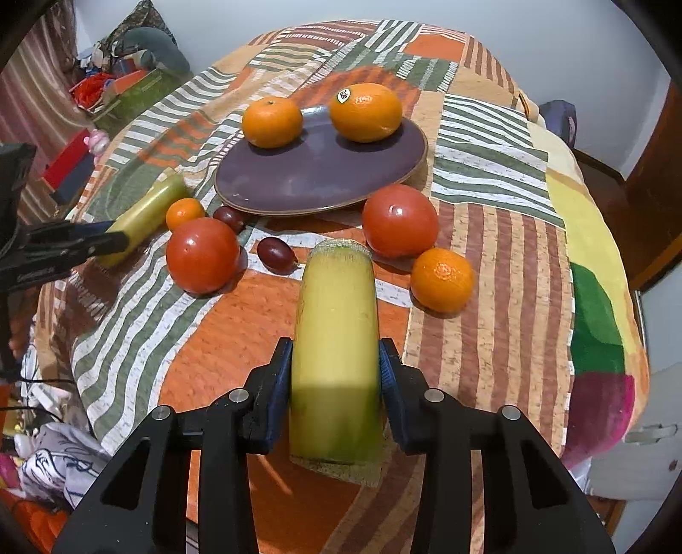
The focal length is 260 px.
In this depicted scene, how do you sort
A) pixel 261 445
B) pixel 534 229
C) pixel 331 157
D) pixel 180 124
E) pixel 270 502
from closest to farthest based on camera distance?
1. pixel 261 445
2. pixel 270 502
3. pixel 534 229
4. pixel 331 157
5. pixel 180 124

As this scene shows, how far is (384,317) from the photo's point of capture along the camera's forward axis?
14.6 cm

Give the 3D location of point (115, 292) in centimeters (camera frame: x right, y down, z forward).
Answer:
(-18.7, 0.8, 16.9)

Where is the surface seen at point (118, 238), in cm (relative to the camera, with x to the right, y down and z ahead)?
(-17.9, -3.7, 16.3)

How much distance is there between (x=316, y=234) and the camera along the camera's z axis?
0.581 feet

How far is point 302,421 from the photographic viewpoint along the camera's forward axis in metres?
0.09

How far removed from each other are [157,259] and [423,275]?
199 millimetres

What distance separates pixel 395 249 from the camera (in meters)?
0.14

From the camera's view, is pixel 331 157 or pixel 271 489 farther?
pixel 331 157

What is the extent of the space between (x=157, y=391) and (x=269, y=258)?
4.21 inches

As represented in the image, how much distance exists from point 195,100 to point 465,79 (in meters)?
0.48

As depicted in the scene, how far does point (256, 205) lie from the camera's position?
7.22 inches

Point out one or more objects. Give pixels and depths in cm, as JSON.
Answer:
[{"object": "purple plate", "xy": [316, 175], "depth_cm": 21.0}, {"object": "round table", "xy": [490, 341], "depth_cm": 13.4}]

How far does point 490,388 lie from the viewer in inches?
4.57

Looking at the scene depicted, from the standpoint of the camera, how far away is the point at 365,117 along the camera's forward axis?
0.19 m

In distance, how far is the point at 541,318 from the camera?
0.450 feet

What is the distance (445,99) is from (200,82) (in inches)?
17.17

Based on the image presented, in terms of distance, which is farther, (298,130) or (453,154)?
(298,130)
